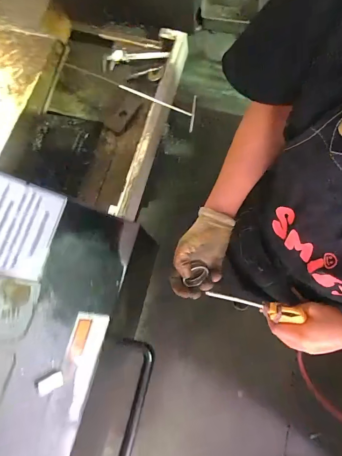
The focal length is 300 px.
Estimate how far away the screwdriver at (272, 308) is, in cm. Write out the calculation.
Edges: (207, 295), (305, 315)
Actual span across the view: about 14.6 cm
Apparent span = sqrt((305 - 207)^2 + (315 - 295)^2) = 100 px
Distance = focal length * actual span / apparent span = 300 * 14.6 / 100 = 43.8 cm
